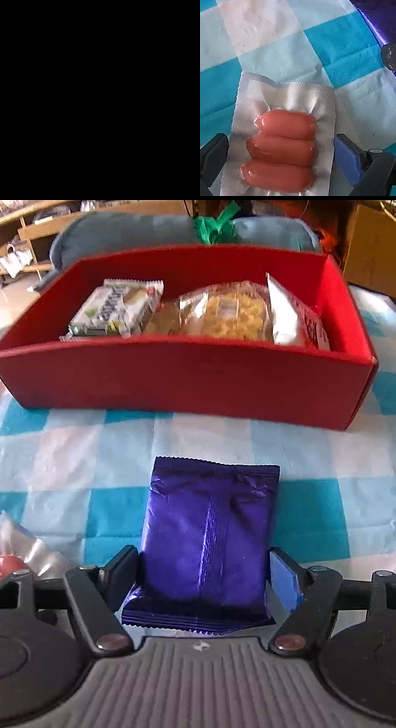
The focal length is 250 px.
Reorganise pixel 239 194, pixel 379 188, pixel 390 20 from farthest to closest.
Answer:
1. pixel 390 20
2. pixel 239 194
3. pixel 379 188

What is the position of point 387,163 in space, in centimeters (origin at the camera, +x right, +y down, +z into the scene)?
(3.6, 2.7, 9.2)

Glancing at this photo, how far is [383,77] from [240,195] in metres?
0.13

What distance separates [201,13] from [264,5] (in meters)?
0.06

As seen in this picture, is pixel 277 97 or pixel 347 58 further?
pixel 347 58

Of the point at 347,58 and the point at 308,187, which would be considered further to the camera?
the point at 347,58

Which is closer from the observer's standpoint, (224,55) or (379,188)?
(379,188)

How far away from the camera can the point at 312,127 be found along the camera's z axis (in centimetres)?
14.7

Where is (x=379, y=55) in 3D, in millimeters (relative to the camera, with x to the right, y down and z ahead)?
(65, -33, 186)

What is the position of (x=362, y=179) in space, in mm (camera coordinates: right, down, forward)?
(23, 28, 80)

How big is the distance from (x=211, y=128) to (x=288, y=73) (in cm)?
6.7

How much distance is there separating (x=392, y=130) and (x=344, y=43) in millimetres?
75

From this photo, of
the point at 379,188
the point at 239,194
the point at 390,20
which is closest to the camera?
the point at 379,188

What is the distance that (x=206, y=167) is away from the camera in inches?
3.96

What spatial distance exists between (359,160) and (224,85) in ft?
0.36

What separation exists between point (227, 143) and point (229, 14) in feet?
0.36

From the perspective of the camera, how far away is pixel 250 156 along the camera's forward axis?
14.5 cm

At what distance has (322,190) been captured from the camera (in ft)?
0.47

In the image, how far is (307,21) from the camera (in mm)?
191

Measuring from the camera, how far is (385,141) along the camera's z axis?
16.8cm

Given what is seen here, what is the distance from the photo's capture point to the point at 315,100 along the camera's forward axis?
6.17 inches

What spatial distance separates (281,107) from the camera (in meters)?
0.15

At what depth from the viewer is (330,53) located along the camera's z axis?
0.602ft
